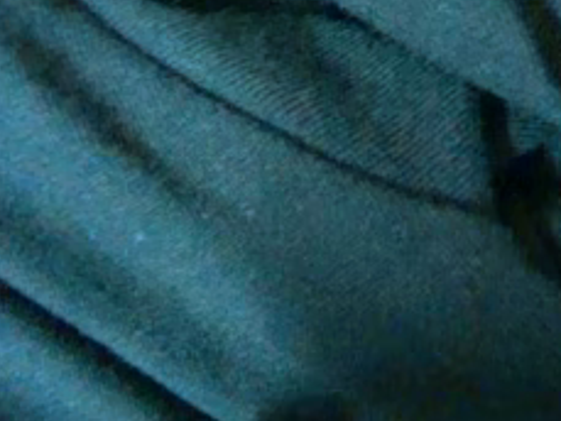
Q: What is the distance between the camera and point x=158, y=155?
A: 4.0 inches
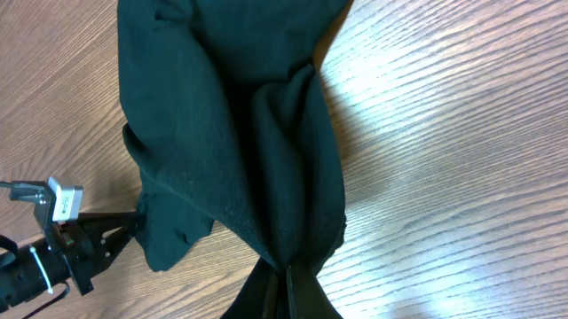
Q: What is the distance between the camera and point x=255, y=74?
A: 12.6 inches
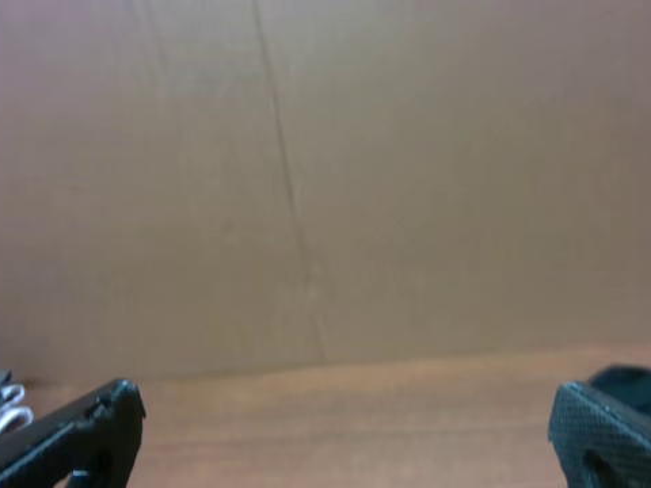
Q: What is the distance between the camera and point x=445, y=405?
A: 22.0 inches
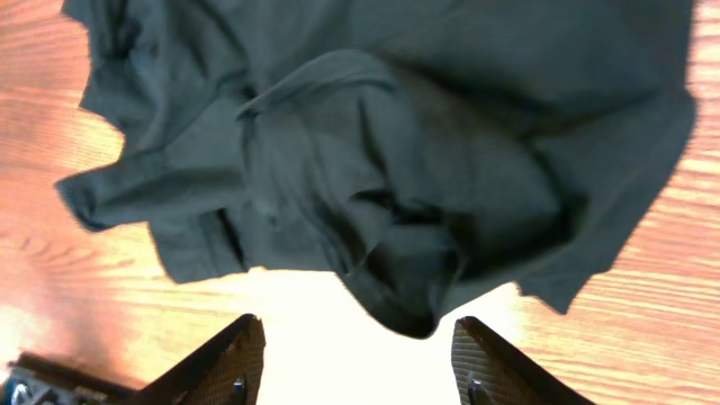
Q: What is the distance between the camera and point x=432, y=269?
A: 9.1 inches
